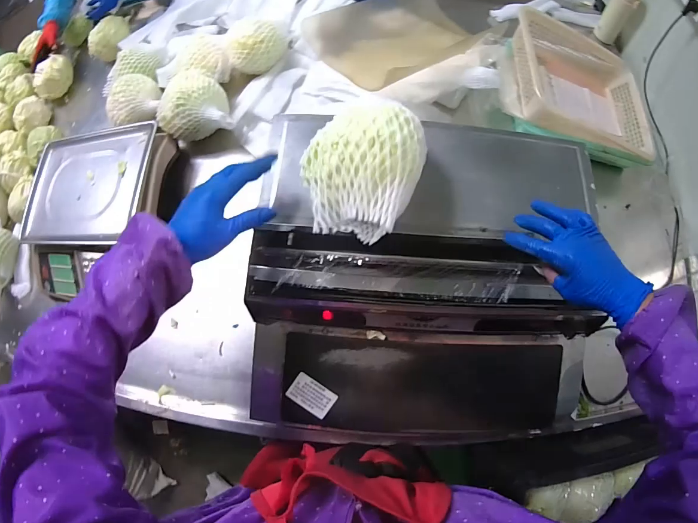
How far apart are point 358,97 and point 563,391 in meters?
0.585

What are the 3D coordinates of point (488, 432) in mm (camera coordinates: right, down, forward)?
(199, 249, 463)

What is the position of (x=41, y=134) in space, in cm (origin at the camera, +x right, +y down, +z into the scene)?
(-72.3, -28.2, 59.9)

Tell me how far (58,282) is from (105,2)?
29.18 inches

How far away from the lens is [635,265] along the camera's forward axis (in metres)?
0.594

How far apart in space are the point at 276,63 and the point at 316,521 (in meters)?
0.793

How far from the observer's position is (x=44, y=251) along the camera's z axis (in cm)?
56.3

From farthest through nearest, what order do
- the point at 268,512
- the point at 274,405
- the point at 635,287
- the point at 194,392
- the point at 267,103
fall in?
1. the point at 267,103
2. the point at 194,392
3. the point at 274,405
4. the point at 635,287
5. the point at 268,512

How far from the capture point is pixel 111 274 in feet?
0.956

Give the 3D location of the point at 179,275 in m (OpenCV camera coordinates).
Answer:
(-0.161, 0.015, 0.325)

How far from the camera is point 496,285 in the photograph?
0.428 metres

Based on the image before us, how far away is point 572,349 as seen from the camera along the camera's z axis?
17.77 inches

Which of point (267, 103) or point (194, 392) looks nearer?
point (194, 392)

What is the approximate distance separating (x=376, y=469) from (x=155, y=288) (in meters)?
0.323

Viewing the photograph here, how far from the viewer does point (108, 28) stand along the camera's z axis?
67.2 cm

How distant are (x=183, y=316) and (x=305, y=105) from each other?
1.548 ft

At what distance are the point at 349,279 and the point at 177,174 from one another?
1.476 feet

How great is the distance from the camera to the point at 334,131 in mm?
359

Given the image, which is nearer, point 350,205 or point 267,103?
point 350,205

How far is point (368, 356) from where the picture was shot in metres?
0.476

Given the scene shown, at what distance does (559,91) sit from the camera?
59.5 cm

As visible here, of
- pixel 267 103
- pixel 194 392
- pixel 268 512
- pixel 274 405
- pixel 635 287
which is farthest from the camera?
pixel 267 103
